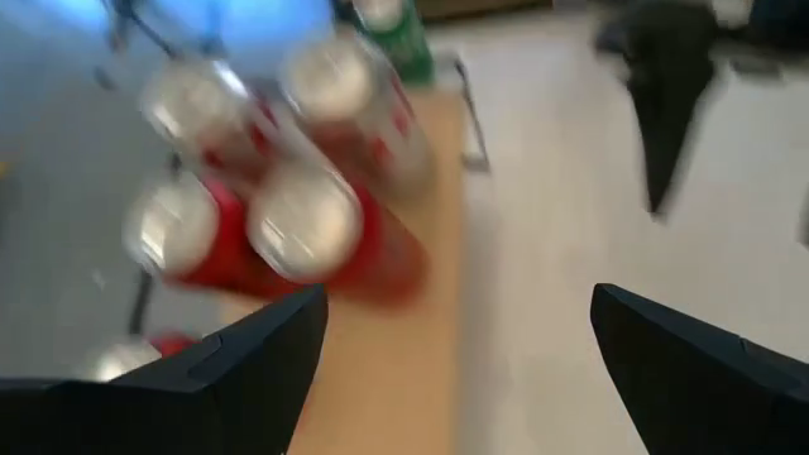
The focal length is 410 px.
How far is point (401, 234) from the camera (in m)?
0.244
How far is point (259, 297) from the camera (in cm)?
26.4
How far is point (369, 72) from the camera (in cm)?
21.3
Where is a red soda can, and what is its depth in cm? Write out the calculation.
Location: (186, 242)
Endpoints: (203, 286), (226, 186)
Size in pixels = sqrt((226 - 203)^2 + (286 - 186)^2) = 103 px
Real size: about 5.5 cm
Depth = focal length * real size / size in pixels = 410 * 5.5 / 103 = 21.9 cm
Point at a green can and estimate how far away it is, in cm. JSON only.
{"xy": [388, 20], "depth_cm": 41.2}
